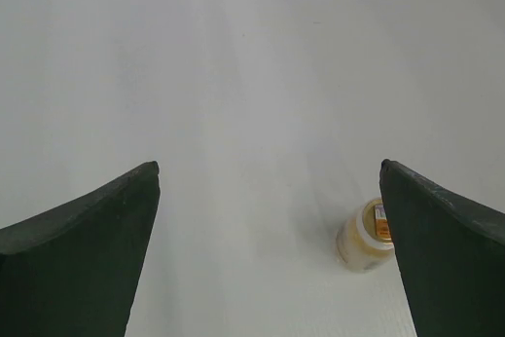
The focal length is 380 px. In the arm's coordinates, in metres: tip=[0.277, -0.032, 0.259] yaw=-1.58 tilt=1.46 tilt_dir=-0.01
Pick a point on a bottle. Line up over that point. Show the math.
Bottle: pixel (364, 238)
Spot straight below the gripper: (268, 287)
Offset right in the image ≈ 0.077 m
Offset up in the image ≈ 0.022 m
Image right, in the arm's axes = (cos(yaw), sin(yaw)) = (cos(-1.58), sin(-1.58)) = (-0.009, -1.000)
Image up, in the arm's axes = (-sin(yaw), cos(yaw)) = (1.000, -0.009)
Move = offset right × image right + offset up × image up = 0.077 × (-0.009, -1.000) + 0.022 × (1.000, -0.009) = (0.021, -0.077) m
Target = tip + move = (0.277, -0.032) + (0.021, -0.077) = (0.298, -0.109) m
Length of the move = √(0.021² + (-0.077)²) = 0.080 m
Lined up before the move (within 0.02 m)? 0.080 ≥ 0.02, so no
